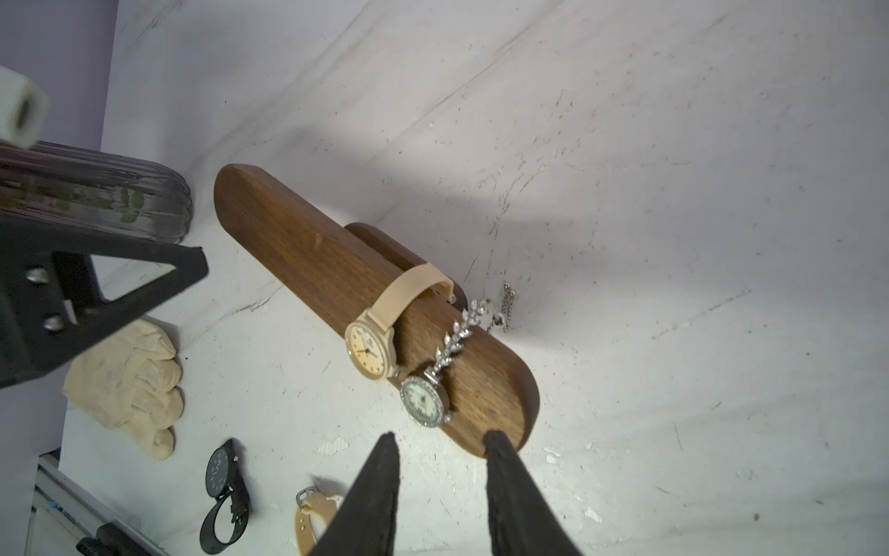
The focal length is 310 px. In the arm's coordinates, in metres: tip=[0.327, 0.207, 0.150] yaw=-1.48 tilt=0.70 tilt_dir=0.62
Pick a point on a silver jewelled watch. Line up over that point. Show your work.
Silver jewelled watch: at (423, 401)
Going straight down, the gripper lands at: (485, 404)
Gap right in the image ≈ -0.029 m
Gap up in the image ≈ -0.001 m
Image right, in the arm's axes = (cos(yaw), sin(yaw)) = (cos(-1.48), sin(-1.48)) = (0.091, -0.996)
Image up, in the arm's axes = (-sin(yaw), cos(yaw)) = (0.996, 0.091)
Move = gap right × image right + gap up × image up = -0.029 × (0.091, -0.996) + (-0.001) × (0.996, 0.091) = (-0.004, 0.029) m
New position = tip + move = (0.327, 0.207) + (-0.004, 0.029) = (0.323, 0.236) m
Length of the move = √((-0.004)² + 0.029²) = 0.029 m
Already lined up (within 0.02 m)? 0.029 ≥ 0.02, so no
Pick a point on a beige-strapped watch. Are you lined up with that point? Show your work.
Beige-strapped watch: at (370, 351)
Going straight down, the gripper lands at: (485, 404)
Gap right in the image ≈ -0.058 m
Gap up in the image ≈ 0.020 m
Image right, in the arm's axes = (cos(yaw), sin(yaw)) = (cos(-1.48), sin(-1.48)) = (0.091, -0.996)
Image up, in the arm's axes = (-sin(yaw), cos(yaw)) = (0.996, 0.091)
Move = gap right × image right + gap up × image up = -0.058 × (0.091, -0.996) + 0.020 × (0.996, 0.091) = (0.015, 0.060) m
New position = tip + move = (0.327, 0.207) + (0.015, 0.060) = (0.342, 0.267) m
Length of the move = √(0.015² + 0.060²) = 0.062 m
Lined up (within 0.02 m)? 0.062 ≥ 0.02, so no
